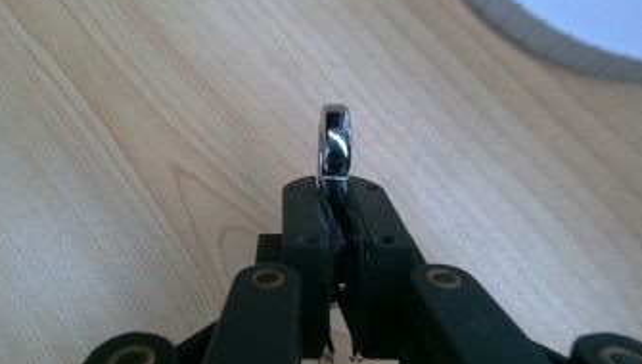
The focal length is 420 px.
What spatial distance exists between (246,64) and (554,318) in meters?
0.147

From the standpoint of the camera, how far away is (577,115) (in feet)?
0.535

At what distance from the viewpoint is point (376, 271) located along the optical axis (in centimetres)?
7.8

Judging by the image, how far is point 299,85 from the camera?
16.2 cm

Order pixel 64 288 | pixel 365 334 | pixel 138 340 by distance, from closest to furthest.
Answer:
1. pixel 138 340
2. pixel 365 334
3. pixel 64 288

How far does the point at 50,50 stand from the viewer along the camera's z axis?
16.1 centimetres

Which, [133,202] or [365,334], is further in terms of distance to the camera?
[133,202]

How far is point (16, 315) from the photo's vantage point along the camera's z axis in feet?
0.473

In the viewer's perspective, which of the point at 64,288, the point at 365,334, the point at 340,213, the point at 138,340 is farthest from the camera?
the point at 64,288

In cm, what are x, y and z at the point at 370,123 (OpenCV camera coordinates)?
(1.9, -2.2, 16.0)

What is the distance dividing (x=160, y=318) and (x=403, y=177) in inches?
4.05

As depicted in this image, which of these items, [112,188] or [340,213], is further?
[112,188]

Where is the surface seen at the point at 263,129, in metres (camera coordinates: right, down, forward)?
(-0.022, -0.020, 0.159)

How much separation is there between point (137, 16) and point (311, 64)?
0.242ft

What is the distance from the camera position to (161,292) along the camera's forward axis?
14.7 cm

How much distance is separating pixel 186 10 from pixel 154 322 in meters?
0.122

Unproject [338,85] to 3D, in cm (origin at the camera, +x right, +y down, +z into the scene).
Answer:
(0.6, -3.7, 16.2)

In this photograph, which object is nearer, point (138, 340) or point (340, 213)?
point (138, 340)

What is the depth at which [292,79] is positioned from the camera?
0.532ft

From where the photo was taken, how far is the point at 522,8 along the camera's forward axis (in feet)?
0.508

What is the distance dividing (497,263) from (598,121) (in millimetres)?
67

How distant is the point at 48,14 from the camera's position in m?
0.164
